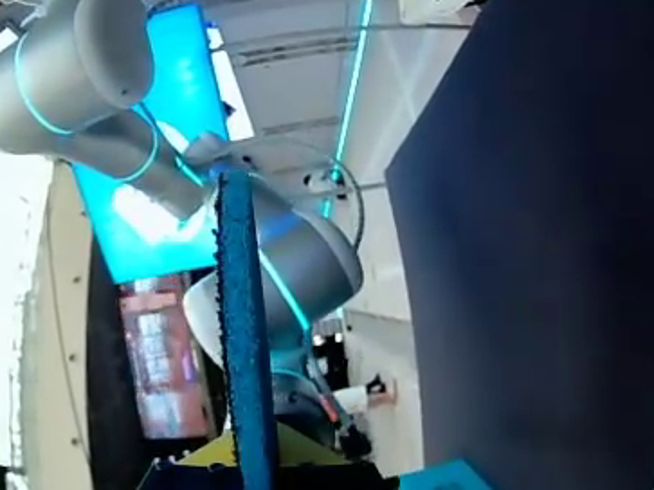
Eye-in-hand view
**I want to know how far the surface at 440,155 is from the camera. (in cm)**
The depth is 61.5cm.

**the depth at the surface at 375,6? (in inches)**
About 105.7in.

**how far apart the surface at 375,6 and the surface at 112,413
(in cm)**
approx 669.1cm

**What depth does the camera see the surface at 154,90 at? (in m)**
The depth is 1.216m.

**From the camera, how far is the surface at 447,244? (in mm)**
It's 654mm away.

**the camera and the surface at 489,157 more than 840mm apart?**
No.

